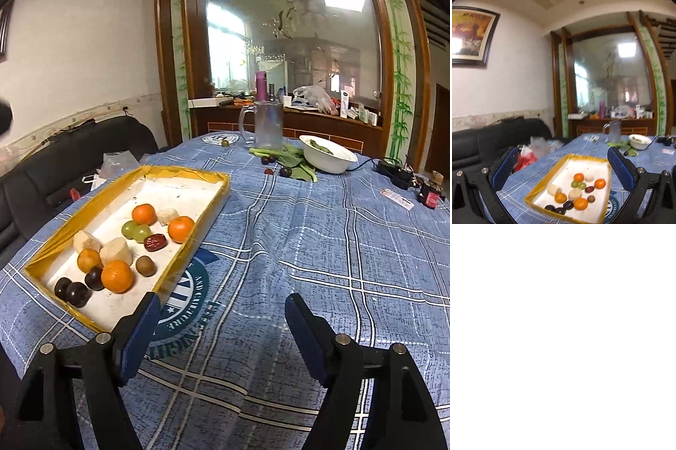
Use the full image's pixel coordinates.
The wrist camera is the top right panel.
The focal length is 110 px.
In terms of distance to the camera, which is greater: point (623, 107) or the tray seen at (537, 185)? Point (623, 107).
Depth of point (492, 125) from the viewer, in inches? About 37.0 in.
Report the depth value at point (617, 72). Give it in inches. About 50.7 in.
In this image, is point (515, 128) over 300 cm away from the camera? No.
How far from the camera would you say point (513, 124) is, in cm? About 109.9 cm.
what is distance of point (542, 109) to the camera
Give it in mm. About 1778 mm.
